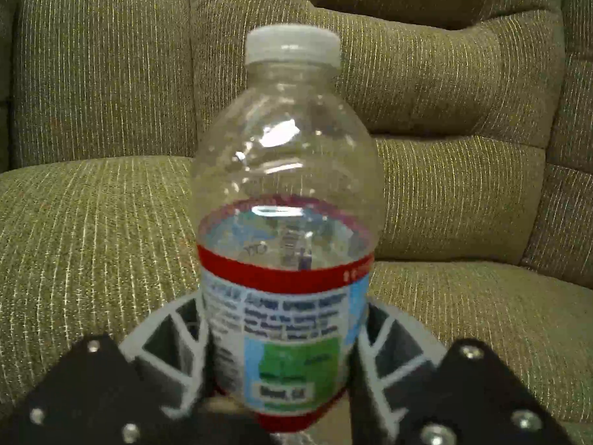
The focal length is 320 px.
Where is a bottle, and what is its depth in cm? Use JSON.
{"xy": [287, 167], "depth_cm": 7.1}
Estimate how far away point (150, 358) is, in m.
0.071
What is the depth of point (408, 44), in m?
0.477
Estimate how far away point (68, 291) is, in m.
0.173
